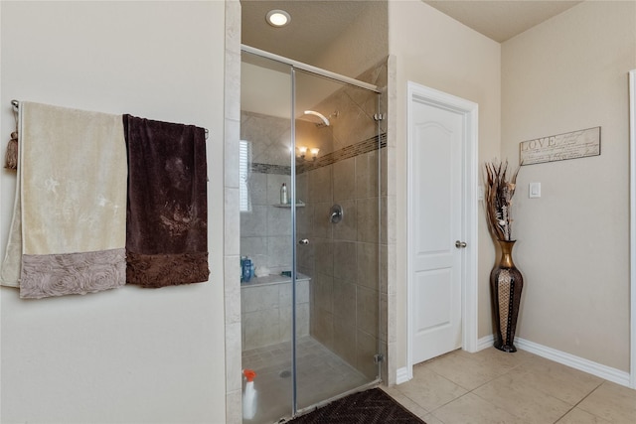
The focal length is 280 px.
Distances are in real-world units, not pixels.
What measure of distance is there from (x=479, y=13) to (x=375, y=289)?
2397mm

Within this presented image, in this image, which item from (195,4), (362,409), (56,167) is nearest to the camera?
(56,167)

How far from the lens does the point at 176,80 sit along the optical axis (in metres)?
1.38

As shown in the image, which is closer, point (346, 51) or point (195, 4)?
point (195, 4)

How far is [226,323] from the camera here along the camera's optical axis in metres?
1.48

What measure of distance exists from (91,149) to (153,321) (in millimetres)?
805

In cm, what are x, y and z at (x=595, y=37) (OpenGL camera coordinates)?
(209, 131, -211)

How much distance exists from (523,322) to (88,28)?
11.8 feet

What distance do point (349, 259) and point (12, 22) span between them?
2.13 metres

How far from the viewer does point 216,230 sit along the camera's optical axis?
146 cm

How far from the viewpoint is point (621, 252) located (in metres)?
1.98

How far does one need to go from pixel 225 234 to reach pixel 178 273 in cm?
29

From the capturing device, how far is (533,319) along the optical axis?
2.46 meters

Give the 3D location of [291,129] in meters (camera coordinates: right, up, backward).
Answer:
(-0.18, 0.56, -1.92)

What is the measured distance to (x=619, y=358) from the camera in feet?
6.48

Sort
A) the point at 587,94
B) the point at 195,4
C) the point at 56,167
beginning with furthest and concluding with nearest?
the point at 587,94 > the point at 195,4 > the point at 56,167

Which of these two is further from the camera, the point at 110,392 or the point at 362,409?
the point at 362,409

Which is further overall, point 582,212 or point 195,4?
point 582,212

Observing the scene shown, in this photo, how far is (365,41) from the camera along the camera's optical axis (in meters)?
2.25

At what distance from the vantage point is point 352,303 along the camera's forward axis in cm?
222

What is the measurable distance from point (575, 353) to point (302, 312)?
2.17 meters

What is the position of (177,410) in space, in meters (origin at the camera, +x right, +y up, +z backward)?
(-0.69, -0.97, -1.37)

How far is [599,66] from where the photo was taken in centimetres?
209
